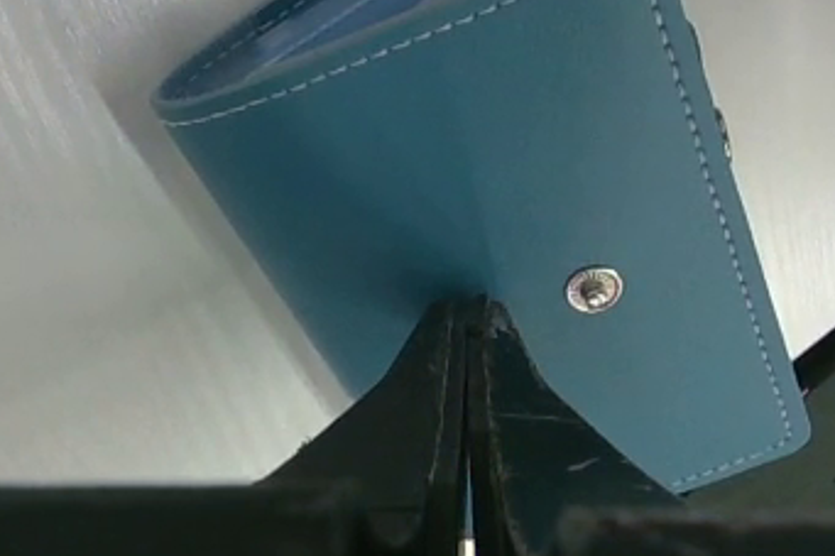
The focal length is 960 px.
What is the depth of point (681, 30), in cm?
13.3
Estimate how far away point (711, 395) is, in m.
0.160
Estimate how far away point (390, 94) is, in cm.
13.2
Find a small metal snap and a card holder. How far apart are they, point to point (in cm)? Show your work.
Small metal snap: at (593, 287), depth ~ 14.9 cm
Card holder: at (508, 138), depth ~ 13.6 cm
Difference across the image ~ 2.6 cm
Depth difference = 14.9 - 13.6 = 1.3 cm
Total distance = sqrt(difference across the image**2 + depth difference**2) = sqrt(2.6**2 + 1.3**2) = 2.9 cm
